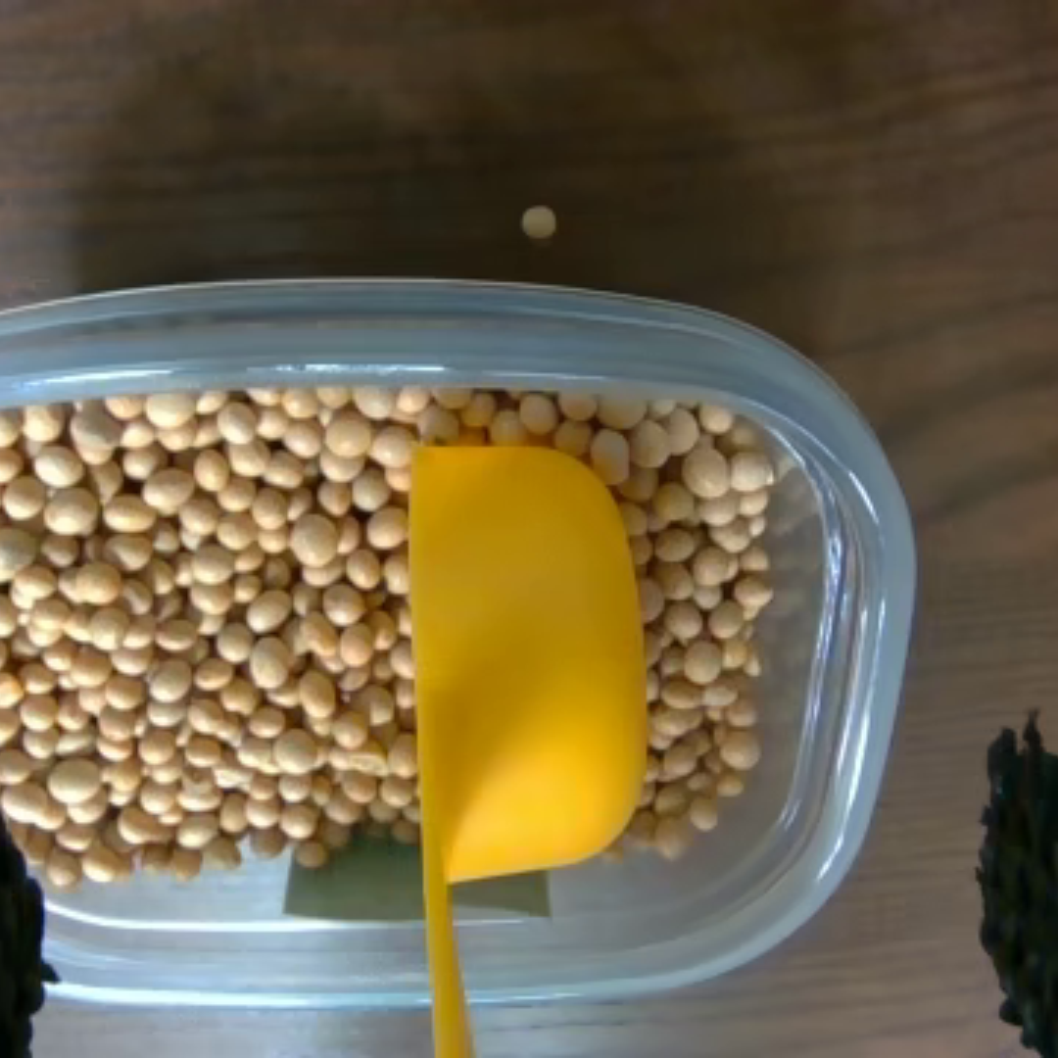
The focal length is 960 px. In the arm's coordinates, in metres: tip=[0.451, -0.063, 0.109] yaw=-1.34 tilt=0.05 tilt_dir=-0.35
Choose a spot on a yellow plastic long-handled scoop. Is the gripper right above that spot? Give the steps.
Yellow plastic long-handled scoop: pixel (524, 589)
Going straight down, the gripper lands at: (466, 675)
Gap right in the picture ≈ 0.008 m
Gap up in the picture ≈ 0.011 m
Picture right, in the arm's axes = (cos(yaw), sin(yaw)) = (cos(-1.34), sin(-1.34)) = (0.229, -0.973)
Picture up, in the arm's axes = (-sin(yaw), cos(yaw)) = (0.973, 0.229)
Move = gap right × picture right + gap up × picture up = 0.008 × (0.229, -0.973) + 0.011 × (0.973, 0.229) = (0.013, -0.005) m
Goal = tip + move = (0.451, -0.063) + (0.013, -0.005) = (0.464, -0.068) m
Length of the move = √(0.013² + (-0.005)²) = 0.014 m
Lined up (within 0.02 m)? 0.014 < 0.02, so yes
